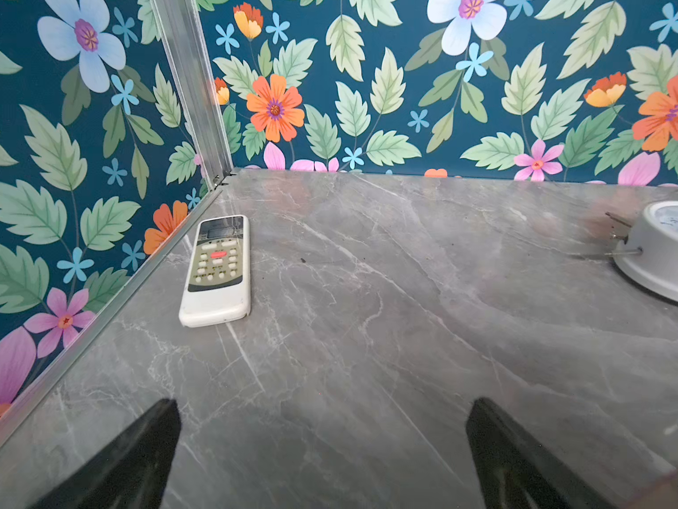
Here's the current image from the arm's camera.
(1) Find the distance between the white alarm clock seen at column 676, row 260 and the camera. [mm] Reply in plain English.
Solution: The camera sees the white alarm clock seen at column 676, row 260 at a depth of 221 mm.
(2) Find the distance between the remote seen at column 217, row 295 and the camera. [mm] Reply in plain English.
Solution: The camera sees the remote seen at column 217, row 295 at a depth of 241 mm.
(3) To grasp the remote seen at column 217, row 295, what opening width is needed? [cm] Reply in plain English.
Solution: The real-world width of the remote seen at column 217, row 295 is close to 5.4 cm.
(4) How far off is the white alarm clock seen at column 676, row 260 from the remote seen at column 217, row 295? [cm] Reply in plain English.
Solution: The segment joining the remote seen at column 217, row 295 and the white alarm clock seen at column 676, row 260 has a length of 35.1 cm.
